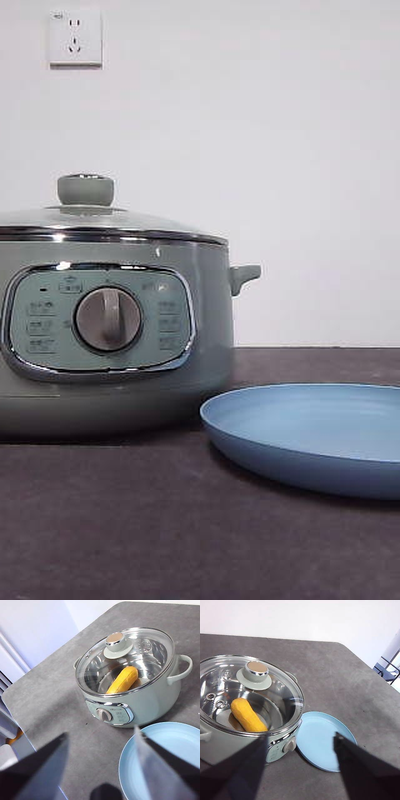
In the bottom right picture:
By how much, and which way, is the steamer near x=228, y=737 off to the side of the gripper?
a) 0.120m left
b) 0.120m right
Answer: a
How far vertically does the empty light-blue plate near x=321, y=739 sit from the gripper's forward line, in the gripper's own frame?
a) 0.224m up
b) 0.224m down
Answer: b
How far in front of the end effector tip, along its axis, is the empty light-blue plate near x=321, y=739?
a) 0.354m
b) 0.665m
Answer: a
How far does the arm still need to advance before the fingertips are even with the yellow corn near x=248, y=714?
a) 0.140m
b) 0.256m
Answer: b
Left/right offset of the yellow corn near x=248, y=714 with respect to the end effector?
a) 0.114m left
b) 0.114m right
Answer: a
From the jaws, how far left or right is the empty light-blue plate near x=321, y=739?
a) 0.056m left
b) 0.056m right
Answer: b
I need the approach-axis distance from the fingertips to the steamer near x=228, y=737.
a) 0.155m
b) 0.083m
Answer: a
